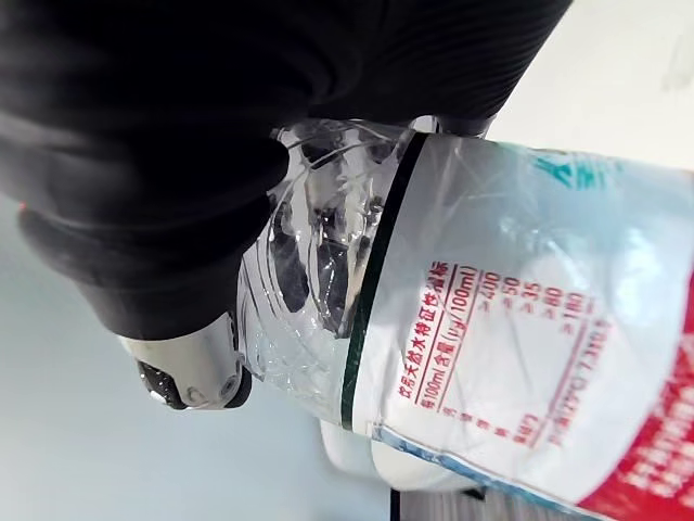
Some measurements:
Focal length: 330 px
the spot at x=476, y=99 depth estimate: 8 centimetres
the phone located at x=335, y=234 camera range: no phone in view
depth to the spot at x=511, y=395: 7 centimetres
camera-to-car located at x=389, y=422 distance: car not visible
